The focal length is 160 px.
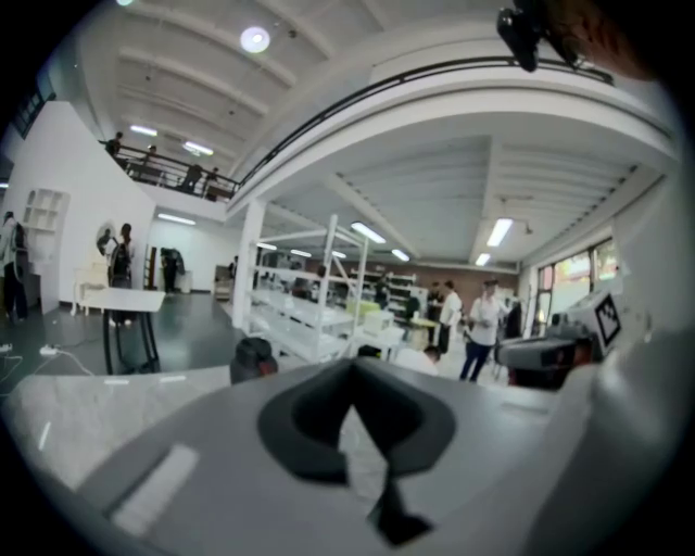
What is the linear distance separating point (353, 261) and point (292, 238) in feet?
16.708

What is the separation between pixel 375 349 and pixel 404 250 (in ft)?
13.299

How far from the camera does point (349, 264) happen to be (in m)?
6.840

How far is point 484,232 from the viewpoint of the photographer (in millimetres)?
2488

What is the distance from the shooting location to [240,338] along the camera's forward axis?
225.0cm

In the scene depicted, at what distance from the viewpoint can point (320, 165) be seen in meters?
1.547

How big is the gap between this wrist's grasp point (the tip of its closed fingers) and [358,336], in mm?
2008

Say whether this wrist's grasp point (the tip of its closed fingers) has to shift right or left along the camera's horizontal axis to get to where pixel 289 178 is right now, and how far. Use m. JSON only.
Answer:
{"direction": "left", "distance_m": 0.763}

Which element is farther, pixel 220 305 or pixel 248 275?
pixel 220 305

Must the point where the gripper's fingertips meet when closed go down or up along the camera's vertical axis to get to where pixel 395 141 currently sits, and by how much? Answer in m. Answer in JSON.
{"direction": "up", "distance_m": 1.188}

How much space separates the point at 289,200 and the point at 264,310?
2.277m

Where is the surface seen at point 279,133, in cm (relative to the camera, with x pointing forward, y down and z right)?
(349.3, -409.5, -193.0)

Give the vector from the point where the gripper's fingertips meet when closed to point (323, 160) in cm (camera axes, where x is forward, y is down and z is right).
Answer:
(134.7, -127.1, -26.7)

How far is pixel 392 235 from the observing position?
12.377 ft

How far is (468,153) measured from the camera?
4.082 ft

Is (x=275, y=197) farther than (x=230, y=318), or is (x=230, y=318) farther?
(x=230, y=318)

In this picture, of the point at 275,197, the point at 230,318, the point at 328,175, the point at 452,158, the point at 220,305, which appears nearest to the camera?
the point at 452,158

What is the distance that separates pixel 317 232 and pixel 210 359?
1.965 m

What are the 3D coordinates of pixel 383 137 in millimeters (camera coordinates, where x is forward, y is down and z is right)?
(1070, -1147, 289)

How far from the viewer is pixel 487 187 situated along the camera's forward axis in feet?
4.480

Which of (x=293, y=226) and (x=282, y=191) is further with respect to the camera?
(x=293, y=226)

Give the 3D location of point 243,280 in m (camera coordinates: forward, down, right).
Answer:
(2.569, 0.043, -1.822)

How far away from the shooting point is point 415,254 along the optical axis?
5.402 meters

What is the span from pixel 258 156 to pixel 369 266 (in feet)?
18.899

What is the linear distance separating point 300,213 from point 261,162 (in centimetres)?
158.7

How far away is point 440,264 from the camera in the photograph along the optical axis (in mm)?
5448

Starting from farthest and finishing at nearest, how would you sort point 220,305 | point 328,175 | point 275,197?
1. point 220,305
2. point 275,197
3. point 328,175
